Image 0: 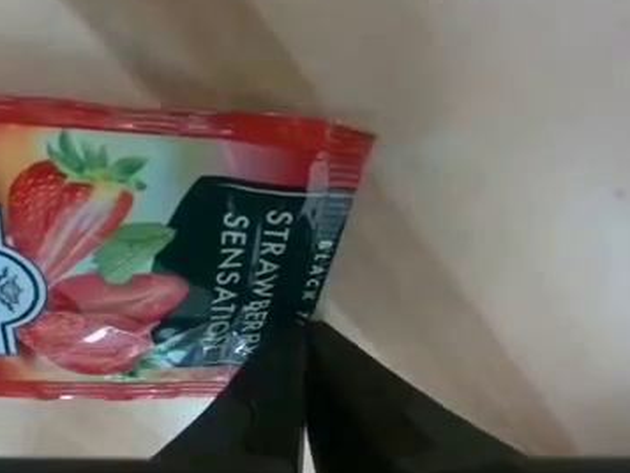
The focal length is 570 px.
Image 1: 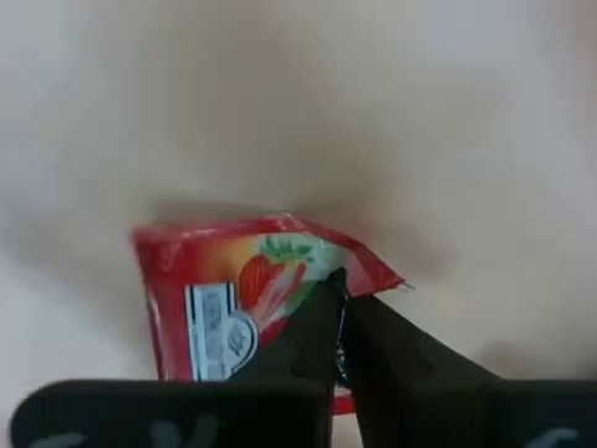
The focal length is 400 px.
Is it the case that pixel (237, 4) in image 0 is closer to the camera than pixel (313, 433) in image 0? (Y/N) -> Y.
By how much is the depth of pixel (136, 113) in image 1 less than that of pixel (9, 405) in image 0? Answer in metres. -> 0.022 meters.
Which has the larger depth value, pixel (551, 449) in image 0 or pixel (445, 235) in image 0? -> Pixel (551, 449) in image 0.
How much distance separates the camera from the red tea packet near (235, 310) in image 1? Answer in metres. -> 0.109 meters.
